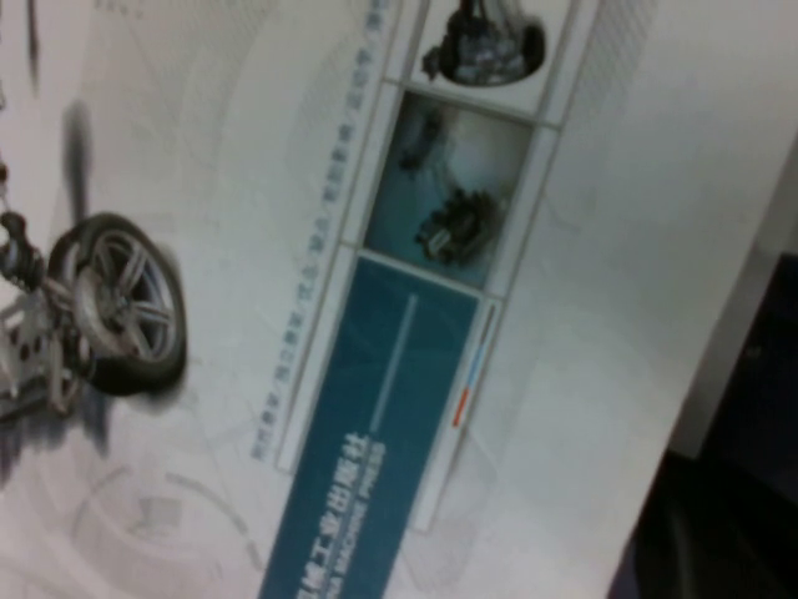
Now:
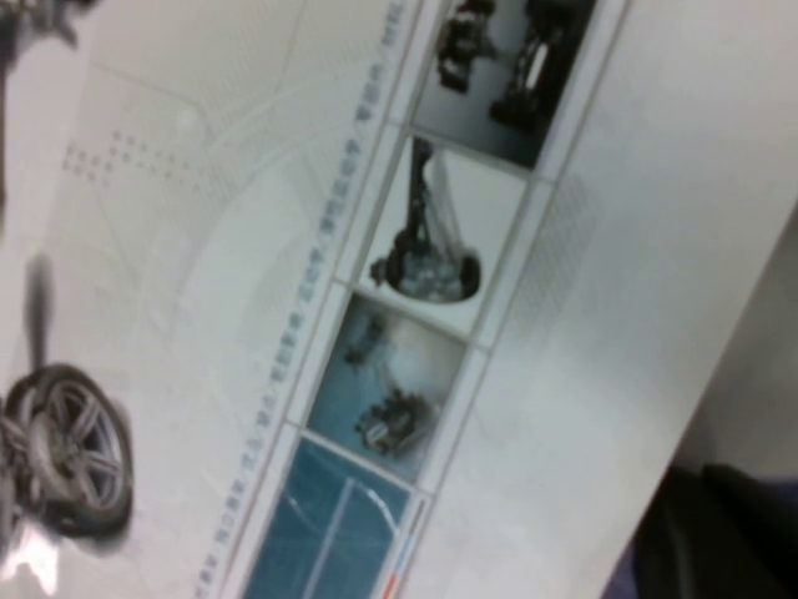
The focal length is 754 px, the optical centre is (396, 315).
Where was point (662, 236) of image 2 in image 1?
out of view
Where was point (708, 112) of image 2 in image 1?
out of view
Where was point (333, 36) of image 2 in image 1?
out of view
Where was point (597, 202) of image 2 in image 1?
out of view
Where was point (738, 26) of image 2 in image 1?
out of view
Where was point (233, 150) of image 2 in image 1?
out of view
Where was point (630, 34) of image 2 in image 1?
out of view
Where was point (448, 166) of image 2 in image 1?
out of view
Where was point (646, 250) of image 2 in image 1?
out of view
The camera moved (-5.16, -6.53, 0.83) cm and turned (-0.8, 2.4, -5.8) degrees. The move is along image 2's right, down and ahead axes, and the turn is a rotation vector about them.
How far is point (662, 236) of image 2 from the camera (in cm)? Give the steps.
Match in image 1: out of view, so can't triangulate
Estimated depth ≈ 15.4 cm
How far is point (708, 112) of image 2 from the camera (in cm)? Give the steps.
Match in image 1: out of view, so can't triangulate
Estimated depth ≈ 14.9 cm
